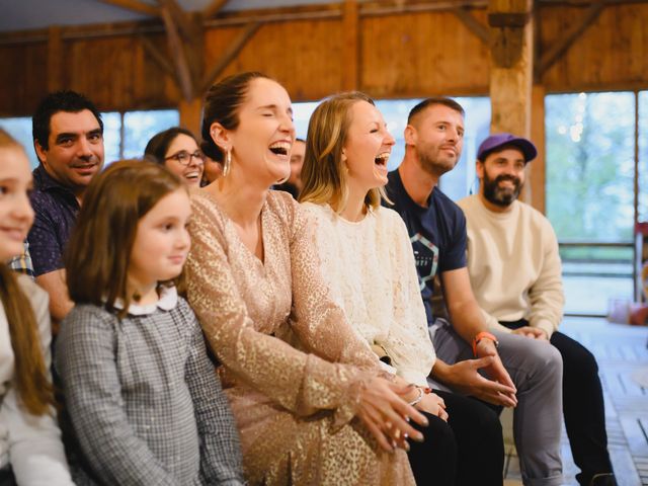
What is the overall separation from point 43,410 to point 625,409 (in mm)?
3642

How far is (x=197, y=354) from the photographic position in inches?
65.2

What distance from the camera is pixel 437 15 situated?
7.86 meters

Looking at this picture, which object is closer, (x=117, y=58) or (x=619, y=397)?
(x=619, y=397)

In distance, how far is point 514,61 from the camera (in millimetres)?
4672

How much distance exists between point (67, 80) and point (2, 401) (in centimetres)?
852

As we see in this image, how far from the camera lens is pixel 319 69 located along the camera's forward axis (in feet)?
27.2

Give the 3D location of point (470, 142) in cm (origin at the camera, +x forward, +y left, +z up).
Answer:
(877, -178, 123)

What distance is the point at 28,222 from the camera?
1.41 m

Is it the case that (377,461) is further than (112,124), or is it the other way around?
(112,124)

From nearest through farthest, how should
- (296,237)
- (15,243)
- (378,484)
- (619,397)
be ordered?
(15,243) → (378,484) → (296,237) → (619,397)

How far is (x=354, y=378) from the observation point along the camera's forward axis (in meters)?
1.68

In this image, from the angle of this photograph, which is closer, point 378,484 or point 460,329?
point 378,484

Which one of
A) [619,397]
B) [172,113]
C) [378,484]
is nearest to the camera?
[378,484]

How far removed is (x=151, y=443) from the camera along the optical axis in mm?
1480

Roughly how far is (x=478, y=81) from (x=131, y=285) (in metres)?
6.81

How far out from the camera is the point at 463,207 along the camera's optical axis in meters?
3.39

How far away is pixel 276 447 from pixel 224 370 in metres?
0.25

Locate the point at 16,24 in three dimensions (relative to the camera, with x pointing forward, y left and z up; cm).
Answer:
(915, 390, 277)

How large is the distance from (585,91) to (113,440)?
7152 mm

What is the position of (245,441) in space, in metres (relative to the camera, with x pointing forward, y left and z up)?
(1.76, 0.19, -0.49)

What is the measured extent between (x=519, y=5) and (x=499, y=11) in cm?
12

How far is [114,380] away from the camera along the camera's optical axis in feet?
4.66
